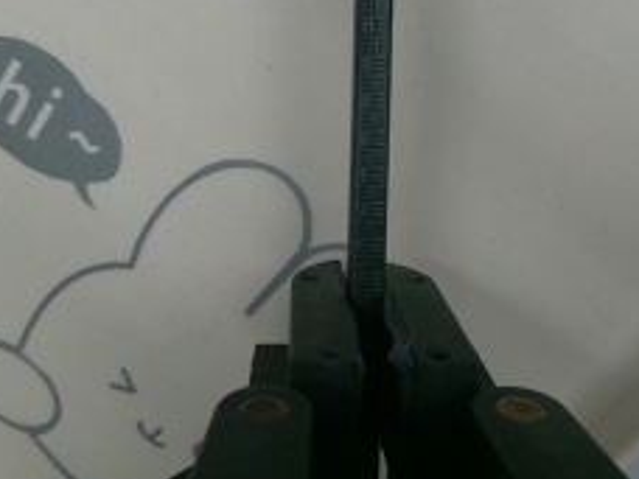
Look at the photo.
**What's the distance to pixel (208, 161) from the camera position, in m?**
Pixel (208, 161) appears at a camera distance of 0.108 metres.

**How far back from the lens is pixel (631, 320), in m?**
The range from the camera to pixel (631, 320) is 0.108 metres.

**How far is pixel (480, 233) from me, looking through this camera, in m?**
The depth at pixel (480, 233) is 0.108 metres.

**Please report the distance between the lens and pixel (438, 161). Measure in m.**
The depth at pixel (438, 161) is 0.107 metres.

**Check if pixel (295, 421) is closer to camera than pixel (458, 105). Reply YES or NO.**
YES.

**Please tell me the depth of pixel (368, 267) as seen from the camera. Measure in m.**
From the lens, pixel (368, 267) is about 0.086 metres away.

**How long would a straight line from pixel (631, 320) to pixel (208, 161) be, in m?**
The Euclidean distance from pixel (631, 320) to pixel (208, 161) measures 0.080 metres.

